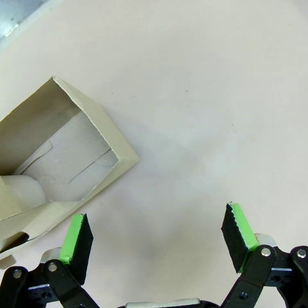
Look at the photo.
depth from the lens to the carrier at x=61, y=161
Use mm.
251 millimetres.
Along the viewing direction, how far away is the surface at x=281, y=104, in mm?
231 millimetres.
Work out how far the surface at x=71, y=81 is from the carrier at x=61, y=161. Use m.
0.096 metres.
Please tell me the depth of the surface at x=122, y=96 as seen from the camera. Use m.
0.249 metres.
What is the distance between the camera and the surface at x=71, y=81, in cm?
25.7 centimetres.
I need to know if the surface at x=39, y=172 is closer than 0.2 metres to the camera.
No.
